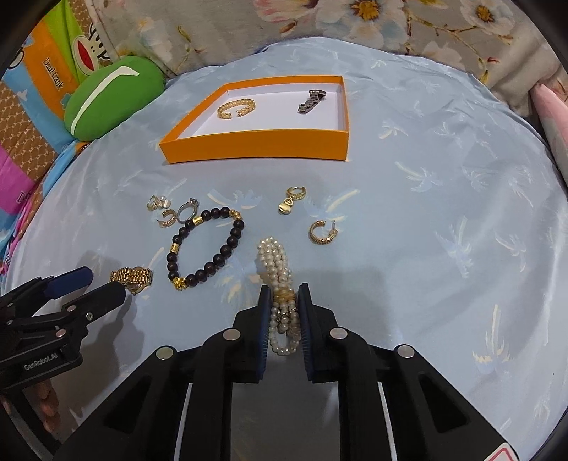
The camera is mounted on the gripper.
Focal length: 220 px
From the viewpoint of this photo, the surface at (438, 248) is 13 centimeters away.
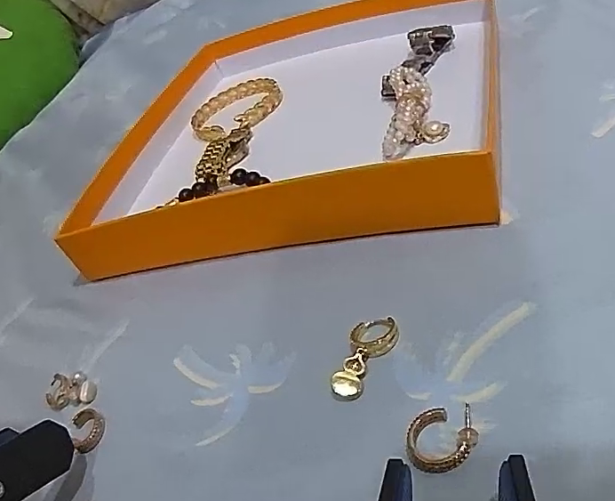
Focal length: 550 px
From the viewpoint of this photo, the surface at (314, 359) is 18 centimeters away.
